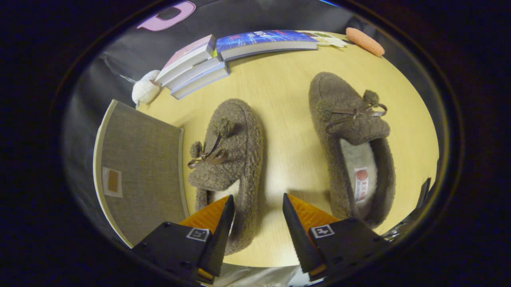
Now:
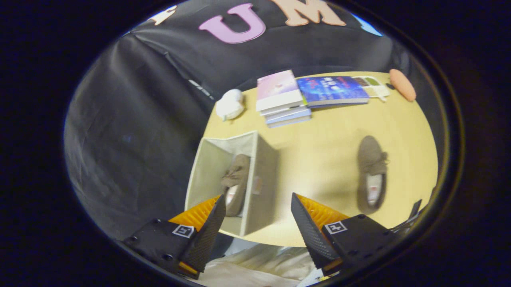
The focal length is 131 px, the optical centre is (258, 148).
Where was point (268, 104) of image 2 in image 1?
[168, 69]
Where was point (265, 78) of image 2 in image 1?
[182, 49]
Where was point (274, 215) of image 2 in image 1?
hidden
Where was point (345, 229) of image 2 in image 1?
on the gripper
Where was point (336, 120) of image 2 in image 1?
[267, 69]
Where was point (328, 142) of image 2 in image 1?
[254, 99]
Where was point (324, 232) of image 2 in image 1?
on the gripper
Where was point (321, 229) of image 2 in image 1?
on the gripper
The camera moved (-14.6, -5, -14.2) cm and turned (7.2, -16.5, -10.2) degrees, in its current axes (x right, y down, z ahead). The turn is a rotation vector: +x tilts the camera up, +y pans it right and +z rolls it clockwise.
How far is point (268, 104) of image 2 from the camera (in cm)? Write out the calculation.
Same point in image 1: (168, 69)
Lens distortion: too large to triangulate
Estimated depth ≈ 42.8 cm
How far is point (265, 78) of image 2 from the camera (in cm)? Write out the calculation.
Same point in image 1: (182, 49)
Lens distortion: too large to triangulate
Estimated depth ≈ 53.1 cm
